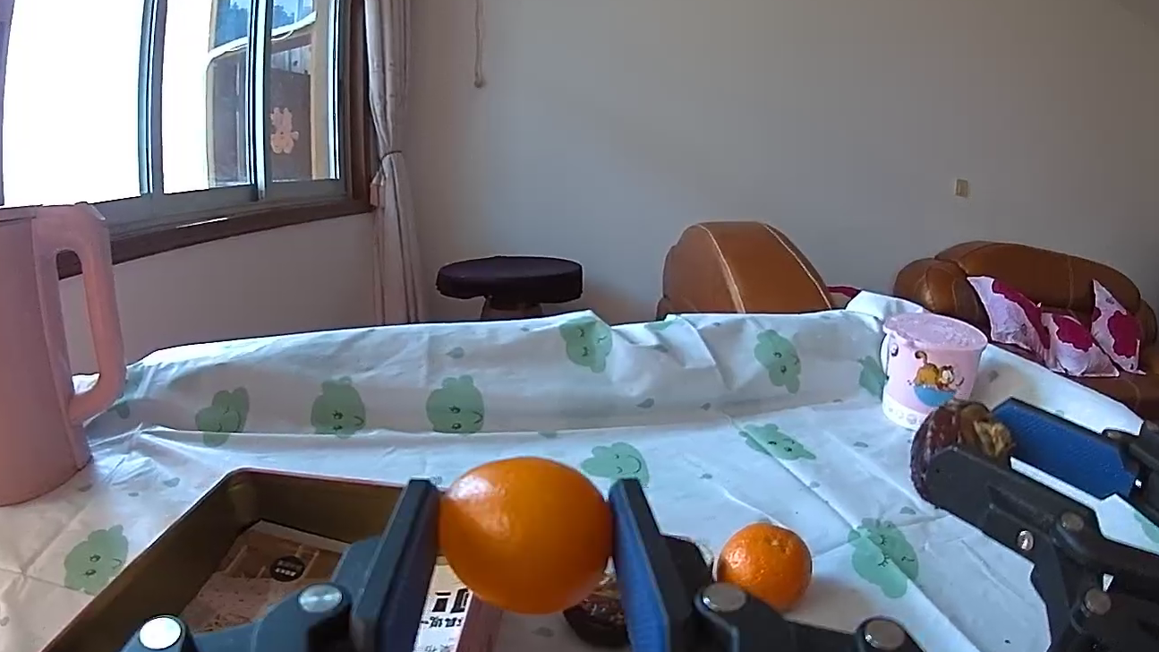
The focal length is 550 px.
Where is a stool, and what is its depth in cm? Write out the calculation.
Pixel: (515, 287)
Edge pixels: (437, 287), (582, 287)
Span in the image = 582 − 437 = 145 px
Actual span ≈ 57.0 cm
Depth = focal length × actual span / span in the image = 550 × 57.0 / 145 = 216.2 cm
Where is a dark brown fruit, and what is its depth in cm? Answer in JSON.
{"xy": [958, 424], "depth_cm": 12.0}
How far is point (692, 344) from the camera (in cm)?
46.1
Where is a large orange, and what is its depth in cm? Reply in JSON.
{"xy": [525, 528], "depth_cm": 10.6}
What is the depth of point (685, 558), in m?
0.091
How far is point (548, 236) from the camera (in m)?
2.523
